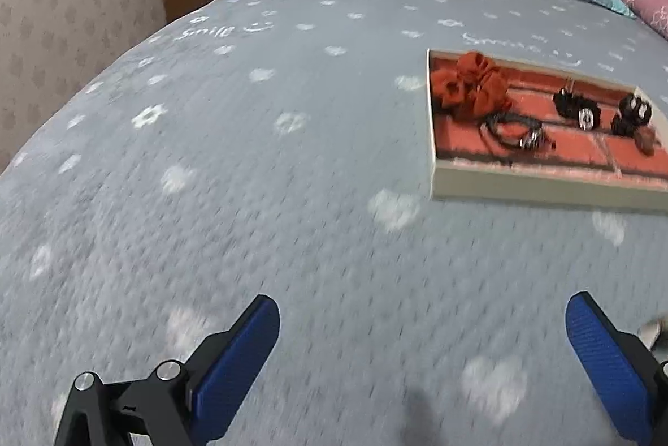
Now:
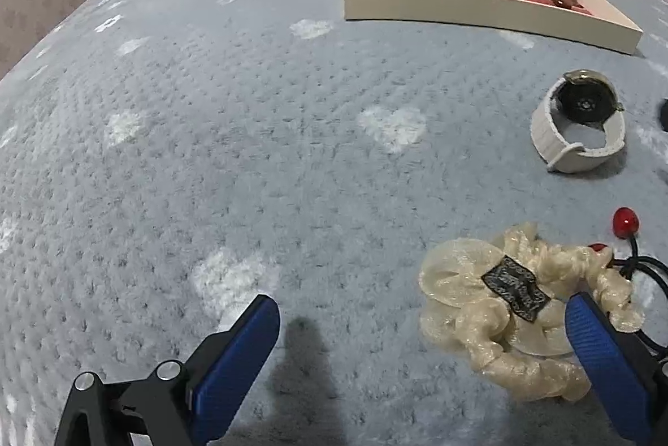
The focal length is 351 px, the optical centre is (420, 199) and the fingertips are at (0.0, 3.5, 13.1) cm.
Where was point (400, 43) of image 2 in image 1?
[495, 248]
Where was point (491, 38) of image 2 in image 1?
[584, 231]
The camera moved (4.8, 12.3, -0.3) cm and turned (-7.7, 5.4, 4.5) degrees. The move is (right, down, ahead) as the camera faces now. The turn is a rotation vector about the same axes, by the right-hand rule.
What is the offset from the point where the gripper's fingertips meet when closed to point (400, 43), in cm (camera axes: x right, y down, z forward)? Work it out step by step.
Match in image 1: (495, 248)
Lens distortion: too large to triangulate
Estimated depth ≈ 26.0 cm
Right of the camera ≈ -1.6 cm
Down from the camera ≈ -12.4 cm
Offset = (right, down, depth) - fingertips = (-1.6, -12.4, 26.0) - (0.0, 3.5, 13.1) = (-1.6, -15.9, 12.9) cm
Would closing now pinch that exact spot? no
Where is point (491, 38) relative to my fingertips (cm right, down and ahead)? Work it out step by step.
Match in image 1: (584, 231)
Lens distortion: too large to triangulate
Estimated depth ≈ 28.6 cm
Right of the camera ≈ 6.4 cm
Down from the camera ≈ -14.5 cm
Offset = (right, down, depth) - fingertips = (6.4, -14.5, 28.6) - (0.0, 3.5, 13.1) = (6.4, -18.0, 15.5) cm
Would closing now pinch that exact spot? no
